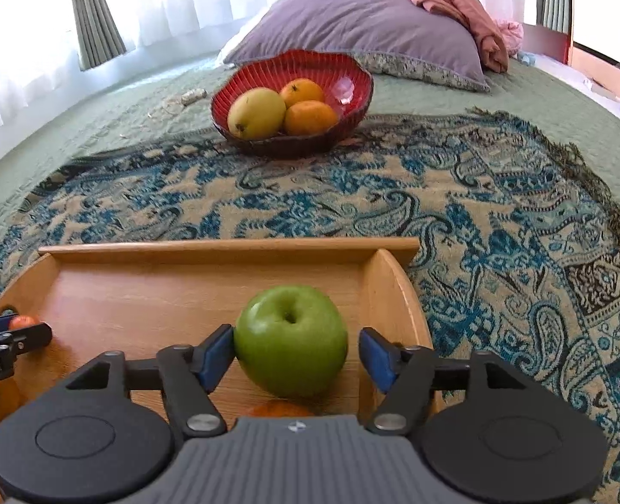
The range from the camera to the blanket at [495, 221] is 24.7 cm.
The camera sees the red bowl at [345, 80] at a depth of 38.8 cm.
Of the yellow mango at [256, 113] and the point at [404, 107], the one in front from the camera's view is the yellow mango at [256, 113].
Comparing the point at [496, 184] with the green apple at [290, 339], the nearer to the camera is the green apple at [290, 339].
